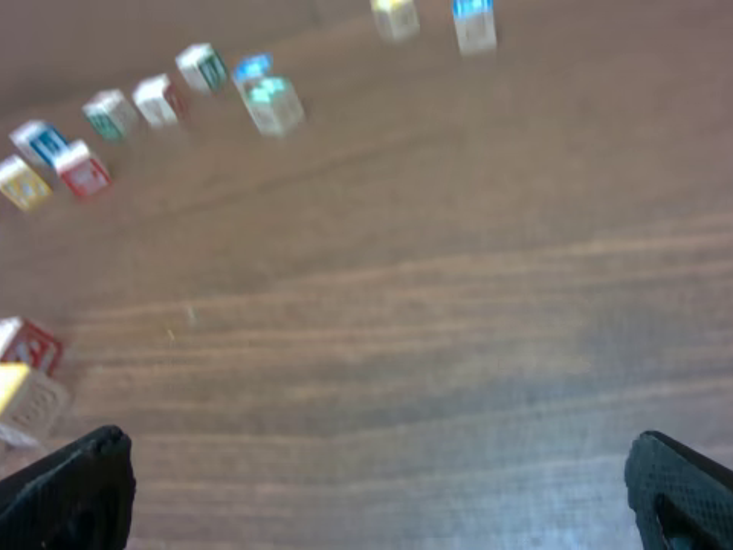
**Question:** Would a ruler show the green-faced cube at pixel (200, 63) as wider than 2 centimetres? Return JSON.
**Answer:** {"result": true}

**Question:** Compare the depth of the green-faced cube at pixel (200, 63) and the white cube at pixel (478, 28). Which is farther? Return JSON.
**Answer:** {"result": "green-faced cube"}

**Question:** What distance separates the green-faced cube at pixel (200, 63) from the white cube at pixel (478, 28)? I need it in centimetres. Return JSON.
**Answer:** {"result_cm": 28}

